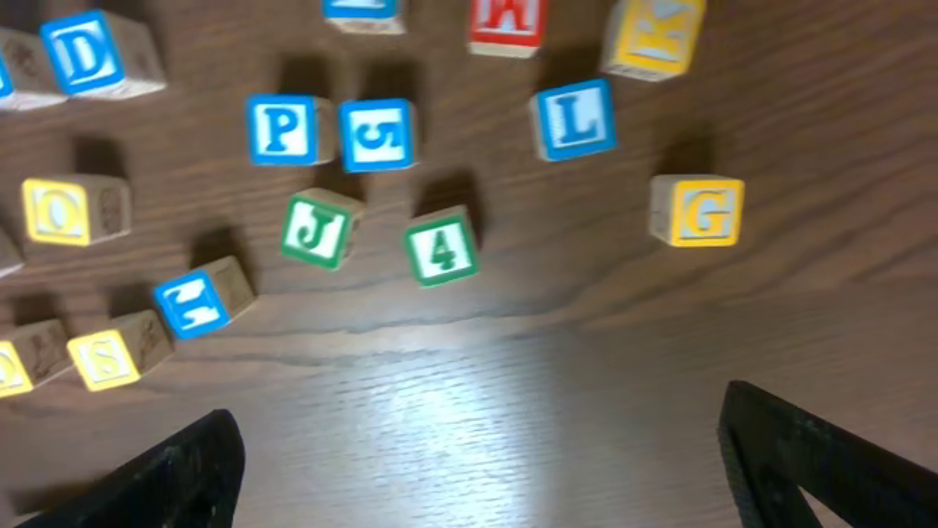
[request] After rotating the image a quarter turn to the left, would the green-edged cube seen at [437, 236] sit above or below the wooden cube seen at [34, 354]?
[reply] Above.
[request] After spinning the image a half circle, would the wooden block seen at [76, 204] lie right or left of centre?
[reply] Right.
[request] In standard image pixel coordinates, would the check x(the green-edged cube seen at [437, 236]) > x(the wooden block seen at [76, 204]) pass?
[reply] Yes.
